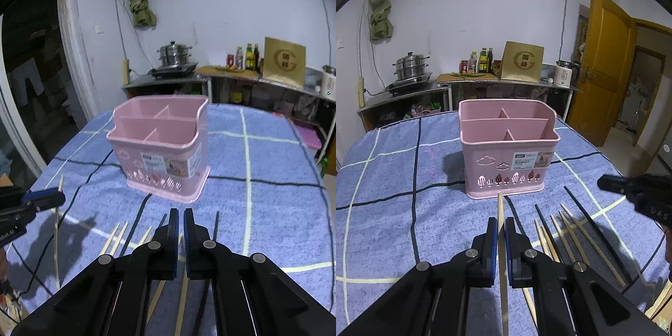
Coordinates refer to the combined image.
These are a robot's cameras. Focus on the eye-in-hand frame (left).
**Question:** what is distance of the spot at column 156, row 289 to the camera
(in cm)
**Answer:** 15.8 centimeters

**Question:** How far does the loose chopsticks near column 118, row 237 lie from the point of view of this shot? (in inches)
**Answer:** 8.8 inches

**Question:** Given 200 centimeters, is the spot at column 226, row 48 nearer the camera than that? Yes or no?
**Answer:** yes

